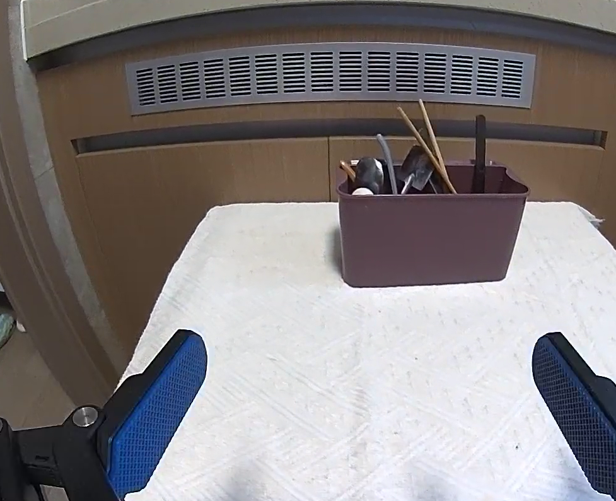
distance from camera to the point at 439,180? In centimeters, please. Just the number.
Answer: 38.6
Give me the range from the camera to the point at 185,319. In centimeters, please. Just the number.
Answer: 36.5
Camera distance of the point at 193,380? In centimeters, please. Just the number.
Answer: 11.0
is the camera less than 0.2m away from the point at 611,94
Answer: No.
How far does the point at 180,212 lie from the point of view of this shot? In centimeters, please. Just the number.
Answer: 61.1
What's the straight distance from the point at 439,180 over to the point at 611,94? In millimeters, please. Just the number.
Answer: 357
